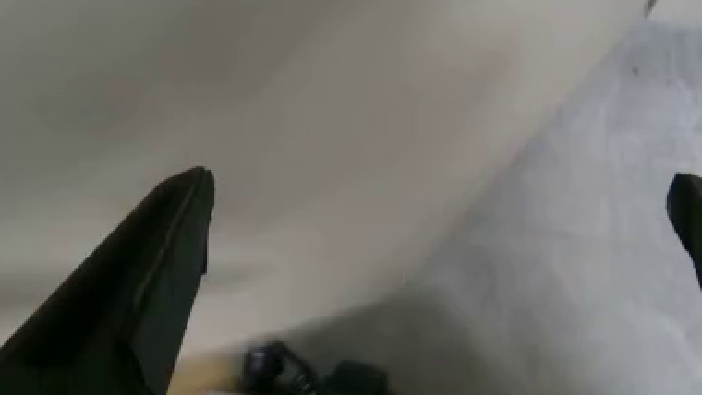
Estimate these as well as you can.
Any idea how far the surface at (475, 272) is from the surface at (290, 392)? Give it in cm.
29
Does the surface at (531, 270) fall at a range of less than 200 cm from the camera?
yes
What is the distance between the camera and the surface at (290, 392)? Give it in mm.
536
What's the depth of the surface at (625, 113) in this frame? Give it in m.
0.70
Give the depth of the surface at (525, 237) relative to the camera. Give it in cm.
72
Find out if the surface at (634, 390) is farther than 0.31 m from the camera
yes
